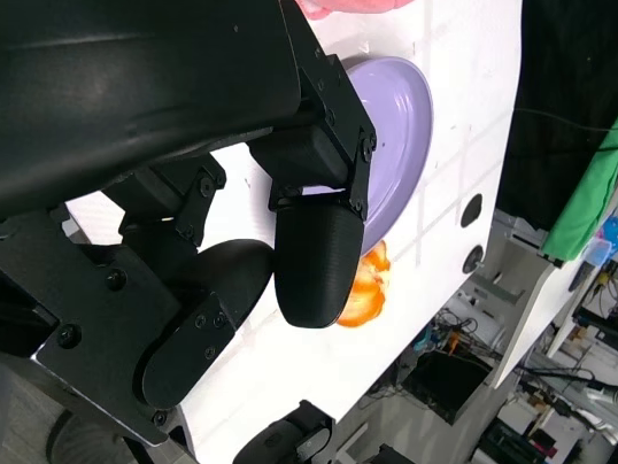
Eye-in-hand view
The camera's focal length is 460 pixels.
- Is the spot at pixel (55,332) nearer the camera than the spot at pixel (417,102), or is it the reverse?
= spot at pixel (55,332)
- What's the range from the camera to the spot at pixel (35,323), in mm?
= 75
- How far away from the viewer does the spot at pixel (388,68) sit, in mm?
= 378
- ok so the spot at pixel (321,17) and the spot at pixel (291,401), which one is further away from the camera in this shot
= spot at pixel (291,401)
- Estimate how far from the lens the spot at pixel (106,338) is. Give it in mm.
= 82
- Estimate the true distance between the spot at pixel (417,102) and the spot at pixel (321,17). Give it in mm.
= 153
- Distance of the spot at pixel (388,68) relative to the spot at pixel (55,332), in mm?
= 357
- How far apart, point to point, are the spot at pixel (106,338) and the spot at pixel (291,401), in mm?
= 520
